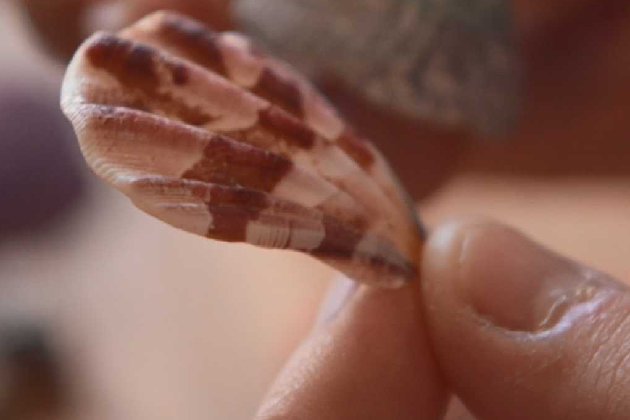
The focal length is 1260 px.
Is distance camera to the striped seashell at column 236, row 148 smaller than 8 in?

yep

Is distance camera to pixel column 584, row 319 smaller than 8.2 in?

yep

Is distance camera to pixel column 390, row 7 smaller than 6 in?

yep

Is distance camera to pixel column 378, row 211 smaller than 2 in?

nope

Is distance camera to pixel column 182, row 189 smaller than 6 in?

yep

